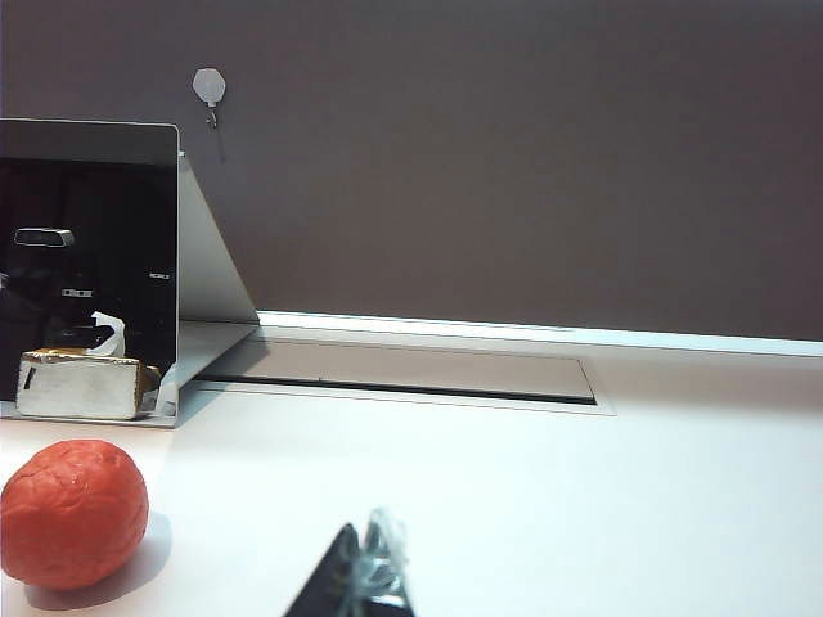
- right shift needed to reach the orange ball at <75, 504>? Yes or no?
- no
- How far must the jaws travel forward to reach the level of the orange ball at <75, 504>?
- 0.127m
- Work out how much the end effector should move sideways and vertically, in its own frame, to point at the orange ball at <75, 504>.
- 0.161m to the left, 0.149m down
